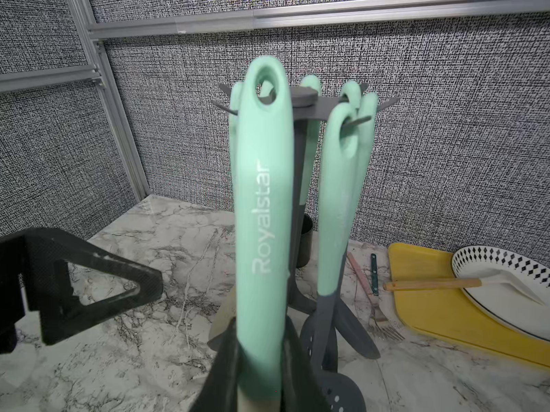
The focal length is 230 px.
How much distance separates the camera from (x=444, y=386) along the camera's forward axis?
0.384m

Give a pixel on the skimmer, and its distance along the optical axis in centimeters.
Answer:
(262,185), 6.9 centimeters

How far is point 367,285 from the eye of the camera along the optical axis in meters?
0.528

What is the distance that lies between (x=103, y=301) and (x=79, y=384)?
39.4cm

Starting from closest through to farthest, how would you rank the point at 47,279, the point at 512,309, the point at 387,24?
1. the point at 47,279
2. the point at 387,24
3. the point at 512,309

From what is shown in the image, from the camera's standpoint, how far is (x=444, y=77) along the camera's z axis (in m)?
0.439

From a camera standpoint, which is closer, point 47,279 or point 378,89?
point 47,279

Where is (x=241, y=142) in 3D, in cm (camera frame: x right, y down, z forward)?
(-1.0, -1.8, 6.9)

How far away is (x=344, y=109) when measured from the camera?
0.115 m

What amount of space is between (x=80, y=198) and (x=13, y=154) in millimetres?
188

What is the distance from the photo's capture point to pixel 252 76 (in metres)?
0.074

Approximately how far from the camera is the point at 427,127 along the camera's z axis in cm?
48.6

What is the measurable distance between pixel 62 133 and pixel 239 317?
0.807 m

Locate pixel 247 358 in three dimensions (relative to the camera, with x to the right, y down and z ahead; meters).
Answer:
(-0.009, 0.046, 0.076)

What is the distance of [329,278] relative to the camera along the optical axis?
0.170 metres

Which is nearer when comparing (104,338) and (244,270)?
(244,270)

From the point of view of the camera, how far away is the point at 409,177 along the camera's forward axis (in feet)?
1.794

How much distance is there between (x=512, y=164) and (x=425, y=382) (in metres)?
0.410
